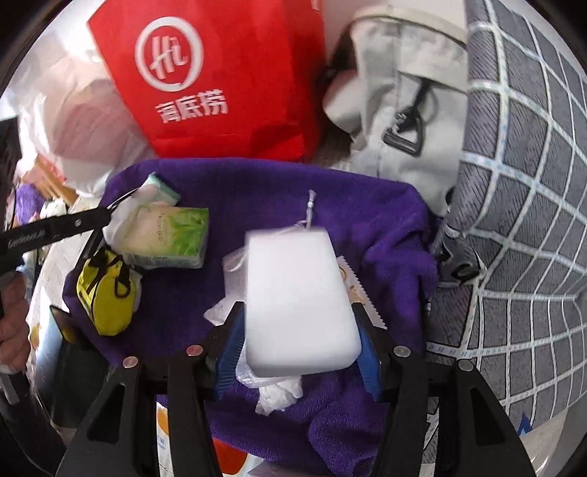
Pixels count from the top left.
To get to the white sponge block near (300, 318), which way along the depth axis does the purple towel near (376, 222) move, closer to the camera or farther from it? closer
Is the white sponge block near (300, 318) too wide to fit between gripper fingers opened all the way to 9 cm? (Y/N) N
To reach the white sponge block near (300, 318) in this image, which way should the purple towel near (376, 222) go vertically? down
